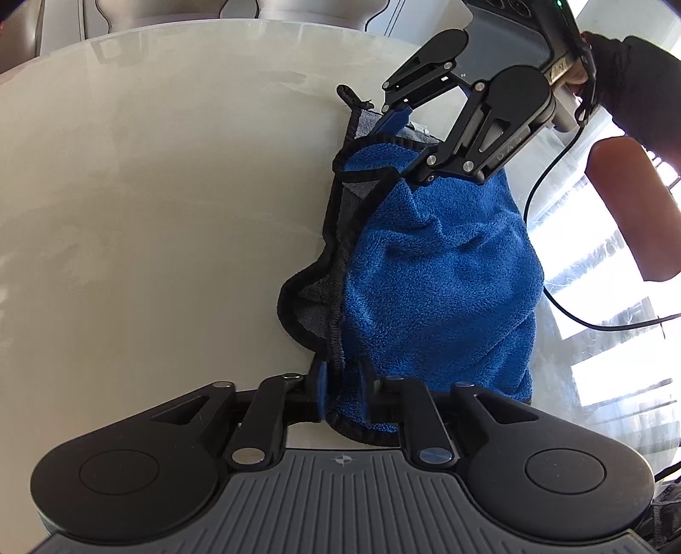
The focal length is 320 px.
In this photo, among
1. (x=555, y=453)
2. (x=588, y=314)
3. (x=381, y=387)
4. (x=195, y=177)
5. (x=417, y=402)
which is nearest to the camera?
(x=555, y=453)

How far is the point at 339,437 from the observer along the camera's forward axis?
6.19 inches

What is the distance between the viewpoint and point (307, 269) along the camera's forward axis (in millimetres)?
173

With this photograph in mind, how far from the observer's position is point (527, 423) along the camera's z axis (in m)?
0.061

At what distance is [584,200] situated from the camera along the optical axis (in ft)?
1.296

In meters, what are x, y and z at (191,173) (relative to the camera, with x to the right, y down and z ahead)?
(-0.110, -0.084, 0.207)

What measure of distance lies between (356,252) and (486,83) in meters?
0.140

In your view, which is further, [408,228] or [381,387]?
[408,228]

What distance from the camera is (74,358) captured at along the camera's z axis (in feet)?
0.429

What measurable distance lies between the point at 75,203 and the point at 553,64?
0.338 m

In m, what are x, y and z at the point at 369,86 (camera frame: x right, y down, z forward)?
(0.037, -0.247, 0.337)

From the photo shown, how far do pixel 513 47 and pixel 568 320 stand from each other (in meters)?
0.247

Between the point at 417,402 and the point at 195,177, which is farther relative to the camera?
the point at 195,177

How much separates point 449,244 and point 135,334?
20.1cm

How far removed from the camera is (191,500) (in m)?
0.041

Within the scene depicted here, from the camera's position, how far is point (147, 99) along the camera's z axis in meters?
0.234

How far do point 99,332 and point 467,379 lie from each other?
0.715 ft

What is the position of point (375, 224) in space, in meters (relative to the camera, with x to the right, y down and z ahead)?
(0.021, -0.037, 0.188)

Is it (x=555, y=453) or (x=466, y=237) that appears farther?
(x=466, y=237)

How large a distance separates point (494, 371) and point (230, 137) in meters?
0.265

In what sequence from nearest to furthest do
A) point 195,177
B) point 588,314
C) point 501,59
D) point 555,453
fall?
point 555,453
point 501,59
point 195,177
point 588,314

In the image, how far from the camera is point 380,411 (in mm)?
98

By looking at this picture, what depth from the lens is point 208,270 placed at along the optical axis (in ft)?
0.589
